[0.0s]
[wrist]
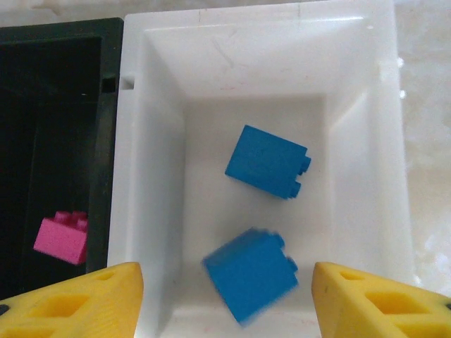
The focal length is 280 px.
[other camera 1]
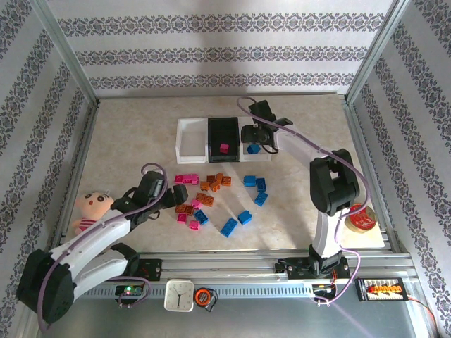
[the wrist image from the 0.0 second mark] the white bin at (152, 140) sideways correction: 0.037 meters to the left.
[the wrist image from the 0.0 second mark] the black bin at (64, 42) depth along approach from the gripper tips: 0.082 meters.
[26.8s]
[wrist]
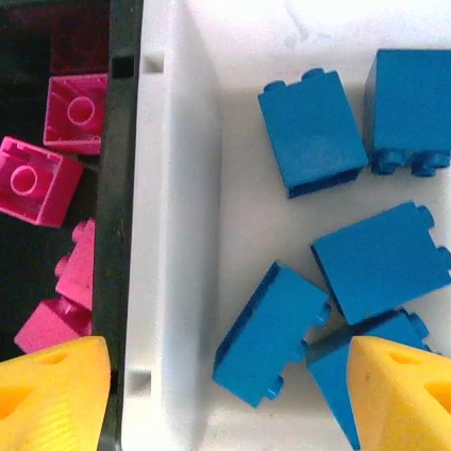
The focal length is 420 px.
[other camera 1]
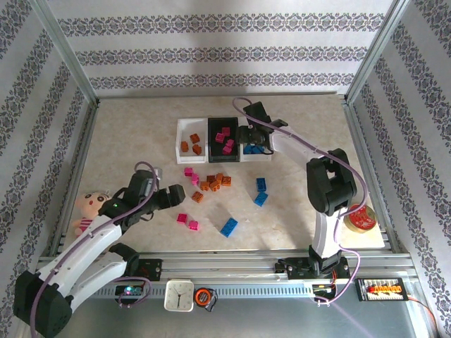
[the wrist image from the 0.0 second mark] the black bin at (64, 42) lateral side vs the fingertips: Left.
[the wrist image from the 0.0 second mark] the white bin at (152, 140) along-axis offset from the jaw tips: 0.062 meters.
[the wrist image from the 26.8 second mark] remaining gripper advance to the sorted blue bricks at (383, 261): 0.053 meters.
